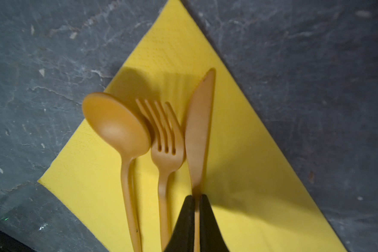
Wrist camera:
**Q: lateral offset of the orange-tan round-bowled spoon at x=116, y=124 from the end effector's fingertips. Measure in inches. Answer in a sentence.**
With respect to the gripper tips, the lateral displacement of the orange-tan round-bowled spoon at x=116, y=124 is 1.8 in to the left.

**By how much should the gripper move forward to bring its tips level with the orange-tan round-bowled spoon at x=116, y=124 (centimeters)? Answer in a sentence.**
The forward offset of the orange-tan round-bowled spoon at x=116, y=124 from the gripper's fingertips along the approach axis is 1.2 cm.

